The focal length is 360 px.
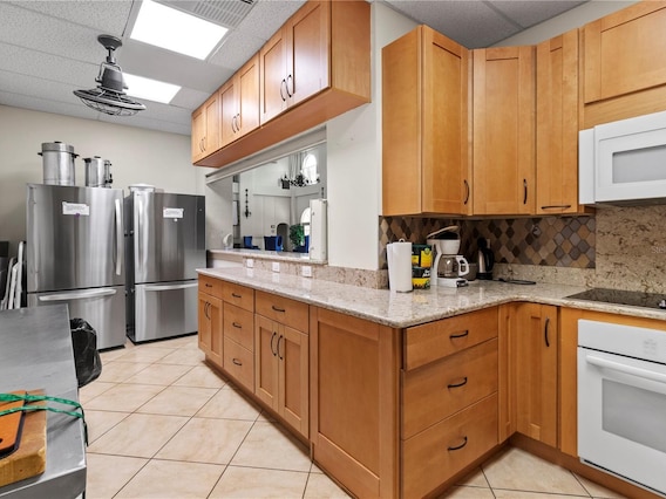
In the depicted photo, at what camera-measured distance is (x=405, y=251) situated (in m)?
2.10

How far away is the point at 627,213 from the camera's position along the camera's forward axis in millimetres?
2175

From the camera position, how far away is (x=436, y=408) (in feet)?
5.27

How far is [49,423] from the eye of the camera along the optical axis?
61 cm

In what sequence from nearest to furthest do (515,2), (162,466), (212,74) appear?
1. (162,466)
2. (515,2)
3. (212,74)

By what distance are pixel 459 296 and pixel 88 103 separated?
10.1 feet

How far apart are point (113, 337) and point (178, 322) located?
0.70m

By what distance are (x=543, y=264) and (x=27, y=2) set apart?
3.84m

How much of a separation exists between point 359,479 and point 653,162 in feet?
6.71

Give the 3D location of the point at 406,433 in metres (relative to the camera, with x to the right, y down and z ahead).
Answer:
(0.30, 0.76, 1.48)

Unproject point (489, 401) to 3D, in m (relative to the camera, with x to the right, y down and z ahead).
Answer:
(0.81, 0.79, 1.88)

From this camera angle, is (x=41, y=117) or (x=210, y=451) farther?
(x=41, y=117)

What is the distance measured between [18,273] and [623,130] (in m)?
4.87

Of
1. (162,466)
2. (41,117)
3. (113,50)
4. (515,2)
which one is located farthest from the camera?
(41,117)

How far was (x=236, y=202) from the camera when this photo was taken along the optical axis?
4.65 metres

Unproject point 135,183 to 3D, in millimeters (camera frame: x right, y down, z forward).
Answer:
(-2754, -924, 4824)

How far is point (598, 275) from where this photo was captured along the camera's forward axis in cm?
228

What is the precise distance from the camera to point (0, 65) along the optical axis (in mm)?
2955

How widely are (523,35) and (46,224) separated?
4513 mm

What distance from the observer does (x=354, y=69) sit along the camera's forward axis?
2.20m

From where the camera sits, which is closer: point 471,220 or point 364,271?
point 364,271

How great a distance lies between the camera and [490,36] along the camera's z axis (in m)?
2.66

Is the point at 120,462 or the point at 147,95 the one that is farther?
the point at 147,95
